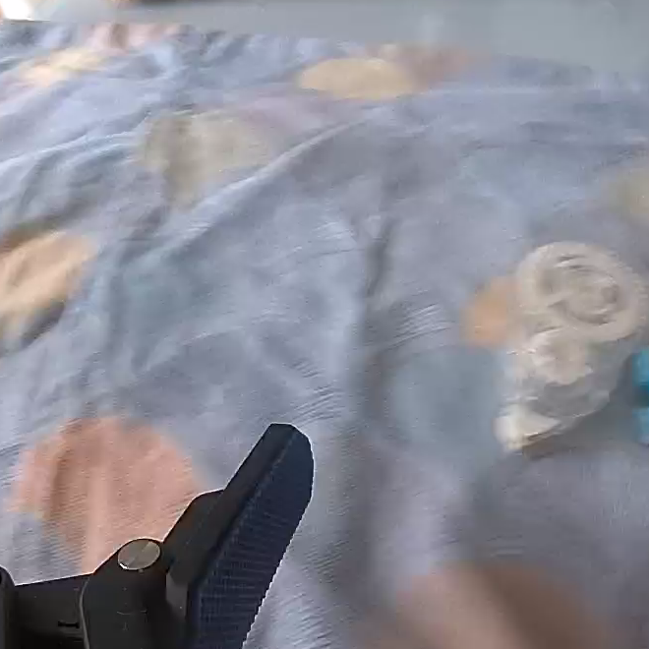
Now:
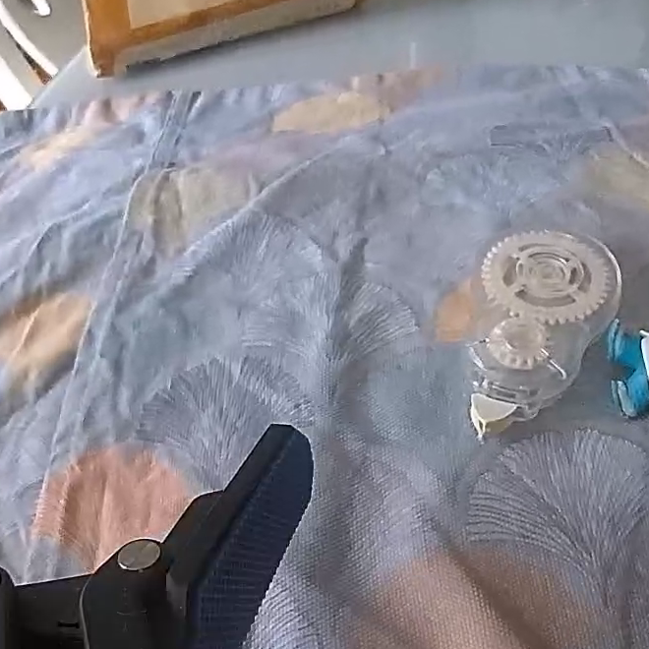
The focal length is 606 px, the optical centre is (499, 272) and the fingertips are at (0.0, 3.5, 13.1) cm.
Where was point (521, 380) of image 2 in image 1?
[558, 395]
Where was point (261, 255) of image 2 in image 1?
[283, 222]
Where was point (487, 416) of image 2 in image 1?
[525, 429]
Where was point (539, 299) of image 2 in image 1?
[578, 313]
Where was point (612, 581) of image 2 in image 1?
[629, 604]
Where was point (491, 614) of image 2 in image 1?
[513, 629]
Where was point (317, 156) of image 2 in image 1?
[347, 124]
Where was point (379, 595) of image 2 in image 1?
[399, 604]
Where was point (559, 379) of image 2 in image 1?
[593, 398]
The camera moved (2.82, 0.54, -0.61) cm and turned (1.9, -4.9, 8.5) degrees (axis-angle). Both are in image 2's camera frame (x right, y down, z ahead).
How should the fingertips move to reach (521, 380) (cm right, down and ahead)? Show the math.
Match in image 1: (558, 395)
Lens distortion: small
Without the rotation = (558, 395) rotated by (-1.9, 4.9, -8.5) degrees = (631, 404)
Disparity in x = 631 - 521 = 110 px
Pixels from centre = 631 - 499 = 132 px
Depth = (focal length * move right - pixels from centre * move ahead) / disparity = (606 * 2.82 - 132 * (-0.61)) / 110 = (1708.92 - (-80.52)) / 110 = 1789.44 / 110 = 16.3 cm
Right of the camera = (x - centre x) * depth / focal length = (521 - 499) * 16.3 / 606 = 0.6 cm
Down from the camera = (y - centre y) * depth / focal length = (380 - 272) * 16.3 / 606 = 2.9 cm
From the fingertips = (right, down, depth) - fingertips = (0.6, 2.9, 16.3) - (0.0, 3.5, 13.1) = (0.6, -0.6, 3.2) cm
Would the fingertips close on that exact spot? no
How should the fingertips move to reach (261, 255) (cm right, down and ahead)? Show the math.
Match in image 1: (283, 222)
Lens distortion: large, but it has little effect on this depth
Without the rotation = (283, 222) rotated by (-1.9, 4.9, -8.5) degrees = (337, 271)
Disparity in x = 337 - 261 = 76 px
Pixels from centre = 337 - 499 = -162 px
Depth = (focal length * move right - pixels from centre * move ahead) / disparity = (606 * 2.82 - (-162) * (-0.61)) / 76 = (1708.92 - 98.82) / 76 = 1610.1 / 76 = 21.2 cm
Right of the camera ~ -8.8 cm
Down from the camera ~ -0.6 cm
From the fingertips = (right, down, depth) - fingertips = (-8.8, -0.6, 21.2) - (0.0, 3.5, 13.1) = (-8.8, -4.1, 8.1) cm
Would the fingertips close on that exact spot? no
